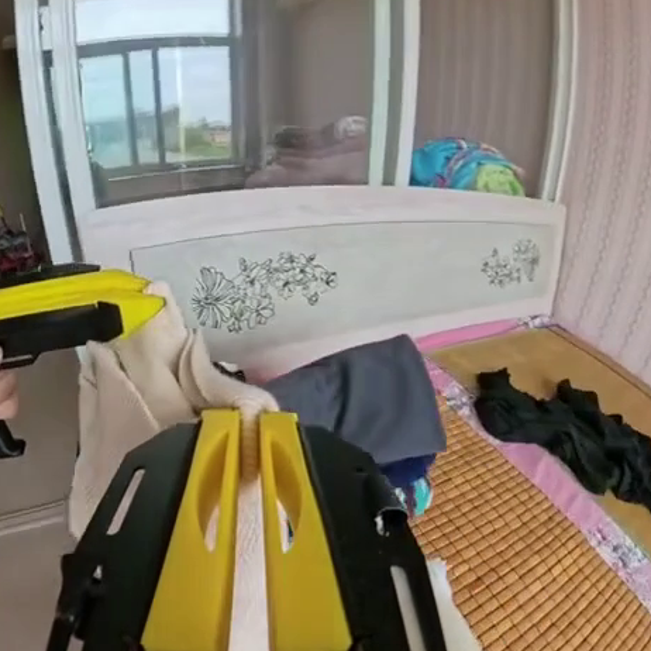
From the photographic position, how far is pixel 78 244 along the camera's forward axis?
0.765m

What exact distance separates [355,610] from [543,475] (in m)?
1.040

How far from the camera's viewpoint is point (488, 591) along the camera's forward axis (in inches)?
23.84

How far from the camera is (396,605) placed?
5.9 cm

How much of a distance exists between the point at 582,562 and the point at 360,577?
92.5 centimetres

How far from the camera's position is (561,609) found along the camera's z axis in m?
0.566

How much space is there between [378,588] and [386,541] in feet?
0.036

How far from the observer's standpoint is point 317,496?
0.265 feet

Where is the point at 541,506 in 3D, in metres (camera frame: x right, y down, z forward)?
(0.523, 0.385, 0.795)

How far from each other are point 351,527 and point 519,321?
5.538ft

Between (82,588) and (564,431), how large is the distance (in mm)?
1148

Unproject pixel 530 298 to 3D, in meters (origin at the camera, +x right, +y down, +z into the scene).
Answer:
(0.843, -0.141, 1.553)

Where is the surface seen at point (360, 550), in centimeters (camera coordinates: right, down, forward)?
(0.8, 4.3, 6.9)

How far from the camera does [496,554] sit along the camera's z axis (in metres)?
0.681

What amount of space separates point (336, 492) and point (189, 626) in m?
0.043

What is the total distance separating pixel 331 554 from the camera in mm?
67

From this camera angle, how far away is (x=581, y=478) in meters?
0.876

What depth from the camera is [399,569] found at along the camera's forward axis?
0.067 meters
